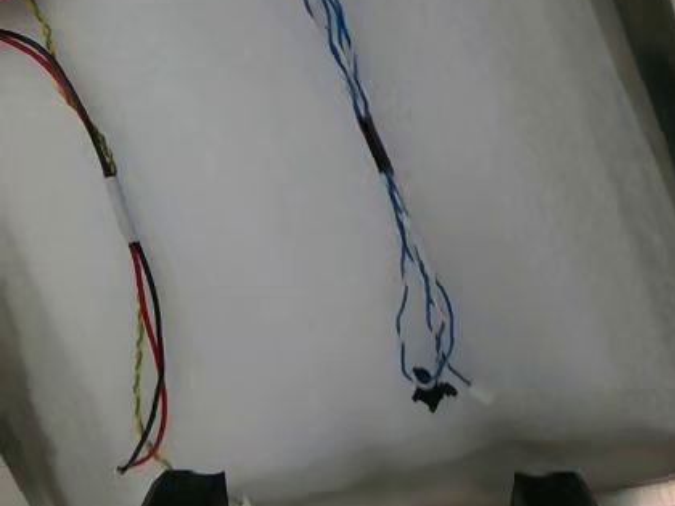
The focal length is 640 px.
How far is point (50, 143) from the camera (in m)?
0.224
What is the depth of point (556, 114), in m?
0.187
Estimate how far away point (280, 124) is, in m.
0.205
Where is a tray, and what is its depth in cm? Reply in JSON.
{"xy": [534, 84], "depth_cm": 18.6}
